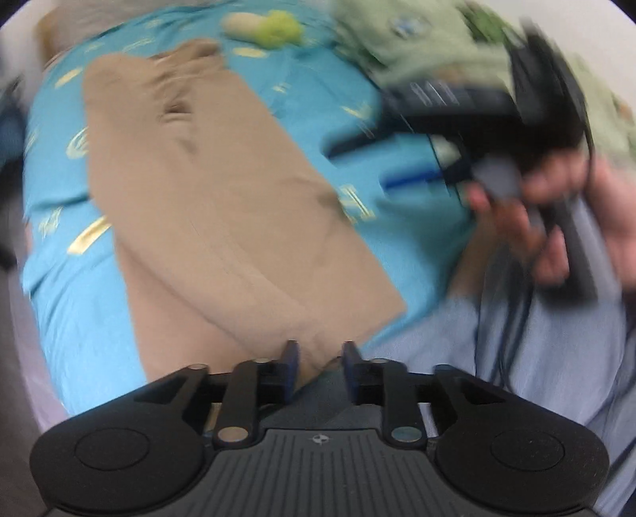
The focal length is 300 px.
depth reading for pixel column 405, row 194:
332 mm.
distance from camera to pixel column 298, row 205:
277 mm.
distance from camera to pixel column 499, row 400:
72 mm.
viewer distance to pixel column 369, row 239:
289 mm.
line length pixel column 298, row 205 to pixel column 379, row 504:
262 mm.
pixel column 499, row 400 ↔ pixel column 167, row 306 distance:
232 mm.
